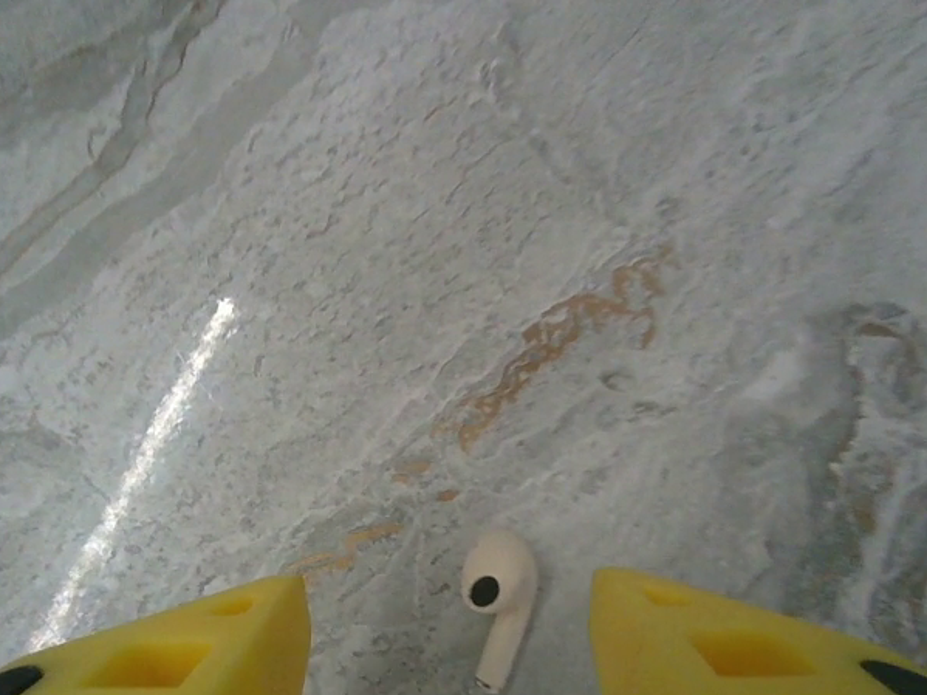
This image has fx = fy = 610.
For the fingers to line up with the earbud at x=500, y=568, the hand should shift 1 cm to the right.
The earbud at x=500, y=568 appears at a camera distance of 11 cm.
